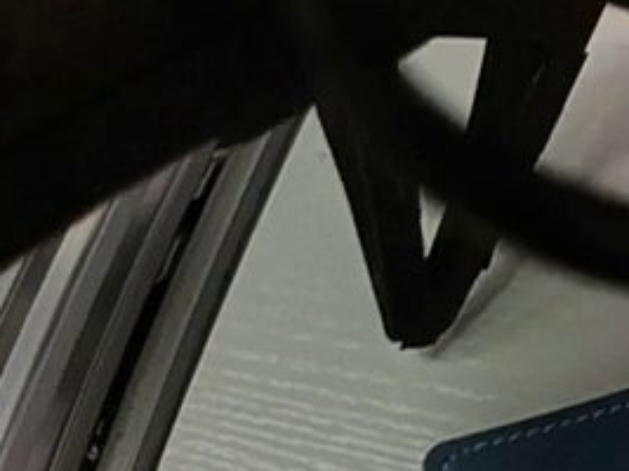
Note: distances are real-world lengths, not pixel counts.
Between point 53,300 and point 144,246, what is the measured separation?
27 mm

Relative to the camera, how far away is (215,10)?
0.151 feet

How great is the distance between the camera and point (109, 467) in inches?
7.05

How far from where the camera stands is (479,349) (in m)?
0.159

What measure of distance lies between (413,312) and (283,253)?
4.6cm

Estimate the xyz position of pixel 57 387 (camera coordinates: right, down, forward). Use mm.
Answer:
(-62, 34, 185)

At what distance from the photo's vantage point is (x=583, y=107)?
0.183m

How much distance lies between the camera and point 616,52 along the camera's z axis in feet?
0.621

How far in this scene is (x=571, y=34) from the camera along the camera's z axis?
147 millimetres

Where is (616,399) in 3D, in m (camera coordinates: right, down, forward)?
(0.051, 0.028, 0.129)

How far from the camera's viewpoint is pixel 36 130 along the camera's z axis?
0.042 meters

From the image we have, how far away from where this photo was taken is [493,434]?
131 mm

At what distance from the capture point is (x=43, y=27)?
0.133 ft

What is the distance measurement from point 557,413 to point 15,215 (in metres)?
0.109

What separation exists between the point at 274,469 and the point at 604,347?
0.071 meters

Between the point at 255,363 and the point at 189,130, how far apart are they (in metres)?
0.132

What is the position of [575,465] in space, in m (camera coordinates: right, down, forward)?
(0.043, 0.038, 0.124)
